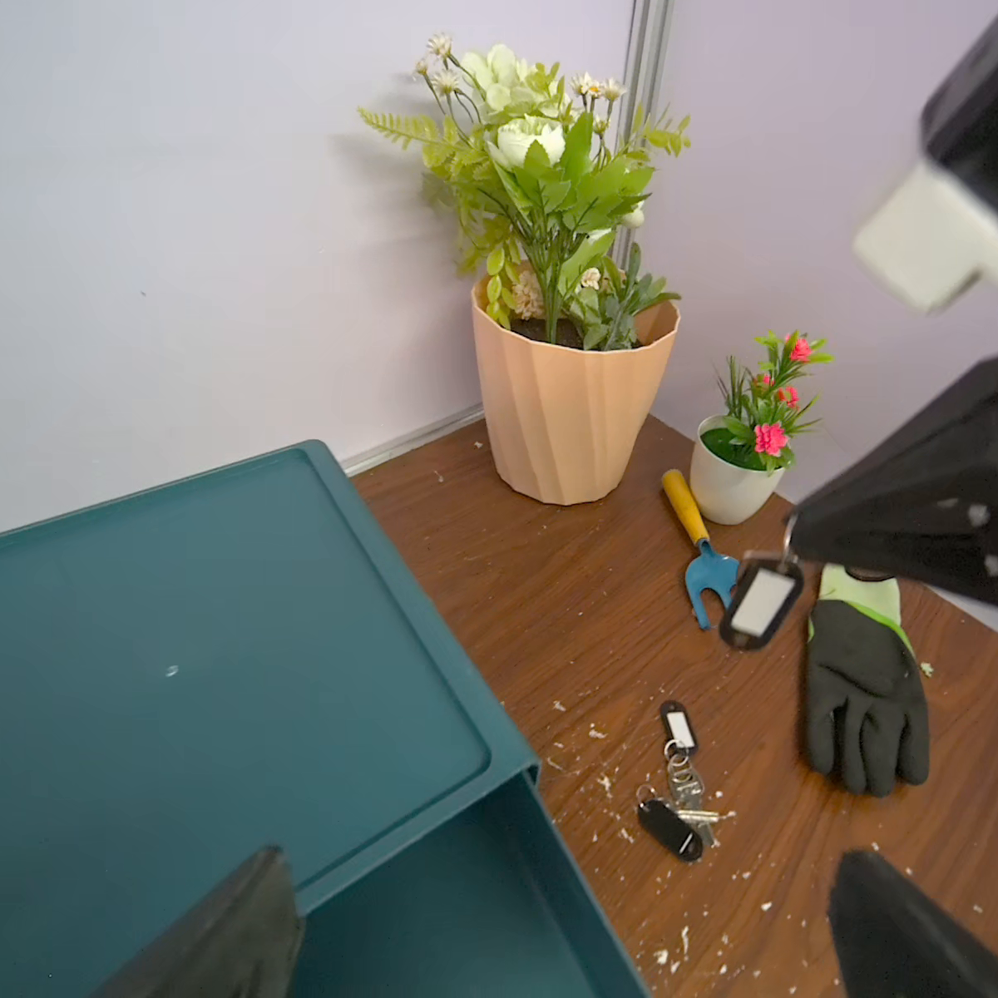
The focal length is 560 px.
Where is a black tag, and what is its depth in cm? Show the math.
Location: (766, 594)
Opposite edges: (746, 650), (780, 556)
Apparent span = √((780 - 746)² + (650 - 556)²) = 100 px
Physical span ≈ 4.0 cm
Distance from the camera = focal length × physical span / apparent span = 560 × 4.0 / 100 = 22.4 cm
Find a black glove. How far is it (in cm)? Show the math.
Location: (866, 688)
Opposite edges: (867, 615), (867, 792)
Apparent span = 792 - 615 = 177 px
Physical span ≈ 15.8 cm
Distance from the camera = focal length × physical span / apparent span = 560 × 15.8 / 177 = 50.0 cm
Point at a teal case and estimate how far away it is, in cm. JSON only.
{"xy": [166, 680], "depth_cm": 19.5}
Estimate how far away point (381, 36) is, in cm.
43.7
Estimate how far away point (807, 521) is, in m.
0.21
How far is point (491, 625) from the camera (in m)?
0.49
